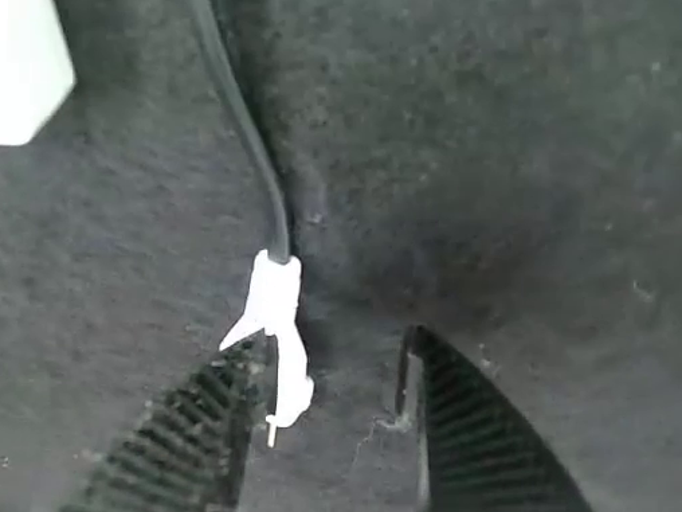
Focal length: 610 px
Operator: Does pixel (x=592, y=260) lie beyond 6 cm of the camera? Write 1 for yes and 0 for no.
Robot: 1
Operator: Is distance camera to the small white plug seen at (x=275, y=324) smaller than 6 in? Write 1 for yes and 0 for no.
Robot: 1
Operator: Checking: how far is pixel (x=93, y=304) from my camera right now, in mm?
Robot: 144 mm.
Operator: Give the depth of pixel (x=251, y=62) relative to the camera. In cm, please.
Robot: 9.8 cm, roughly.
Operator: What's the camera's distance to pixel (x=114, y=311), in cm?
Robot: Around 14.5 cm.
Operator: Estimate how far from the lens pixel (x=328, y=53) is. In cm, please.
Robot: Looks like 9.5 cm.
